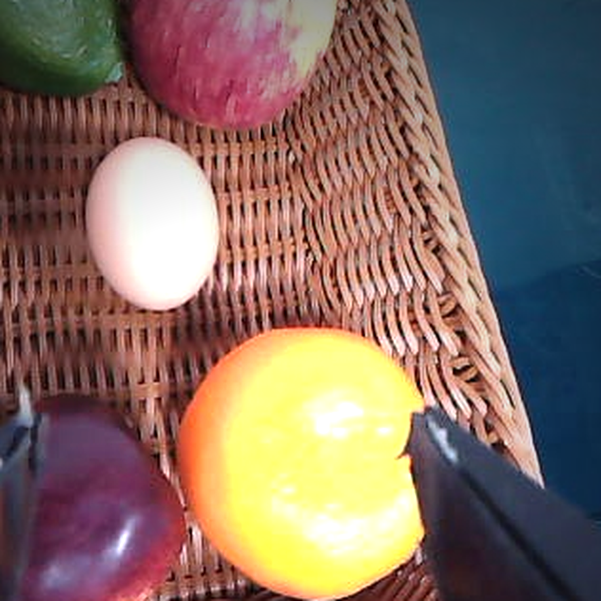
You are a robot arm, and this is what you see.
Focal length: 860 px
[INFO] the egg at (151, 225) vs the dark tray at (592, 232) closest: egg
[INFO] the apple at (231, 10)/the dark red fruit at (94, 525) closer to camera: dark red fruit
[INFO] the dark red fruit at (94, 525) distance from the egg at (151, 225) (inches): 4
